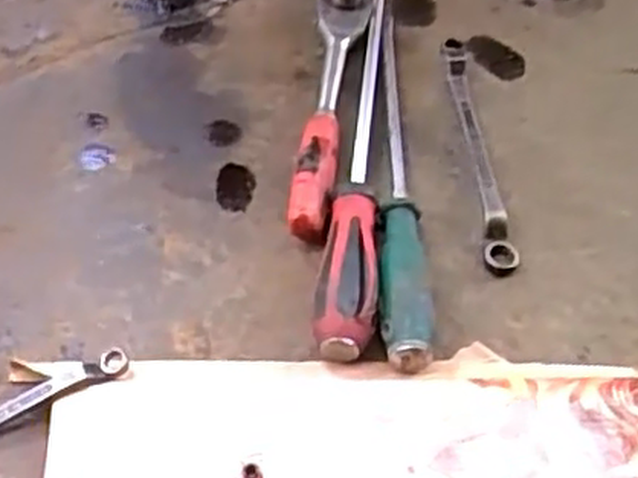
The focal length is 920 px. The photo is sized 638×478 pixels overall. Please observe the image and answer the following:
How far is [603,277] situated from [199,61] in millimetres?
329

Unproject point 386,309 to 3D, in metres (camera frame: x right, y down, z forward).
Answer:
(0.038, 0.040, 0.524)

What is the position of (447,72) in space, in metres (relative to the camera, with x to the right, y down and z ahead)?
(0.096, -0.124, 0.685)

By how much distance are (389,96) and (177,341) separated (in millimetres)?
239

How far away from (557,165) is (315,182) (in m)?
0.172

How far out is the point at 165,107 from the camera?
65.7 cm

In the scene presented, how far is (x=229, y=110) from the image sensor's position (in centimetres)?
66.6

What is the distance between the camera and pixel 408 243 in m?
0.562

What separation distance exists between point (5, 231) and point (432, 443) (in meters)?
0.299

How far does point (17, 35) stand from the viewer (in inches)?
28.85

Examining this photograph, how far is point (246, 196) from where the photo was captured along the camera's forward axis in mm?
611

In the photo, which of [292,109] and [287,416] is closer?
[287,416]

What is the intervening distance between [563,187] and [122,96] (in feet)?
1.036

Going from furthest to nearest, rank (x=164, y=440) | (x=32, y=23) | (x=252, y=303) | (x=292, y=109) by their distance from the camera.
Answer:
(x=32, y=23) > (x=292, y=109) > (x=252, y=303) > (x=164, y=440)

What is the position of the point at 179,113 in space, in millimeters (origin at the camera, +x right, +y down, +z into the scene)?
(-101, -90, 655)

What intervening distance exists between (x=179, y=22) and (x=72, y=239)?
0.229m

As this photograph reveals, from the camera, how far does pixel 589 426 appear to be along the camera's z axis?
50.5cm

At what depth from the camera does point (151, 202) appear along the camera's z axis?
23.94 inches

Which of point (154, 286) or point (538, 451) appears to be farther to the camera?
point (154, 286)

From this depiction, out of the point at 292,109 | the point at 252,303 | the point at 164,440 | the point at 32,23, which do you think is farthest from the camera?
the point at 32,23

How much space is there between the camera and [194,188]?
0.614 meters

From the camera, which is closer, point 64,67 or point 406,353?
point 406,353

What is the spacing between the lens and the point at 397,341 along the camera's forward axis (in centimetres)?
51.6
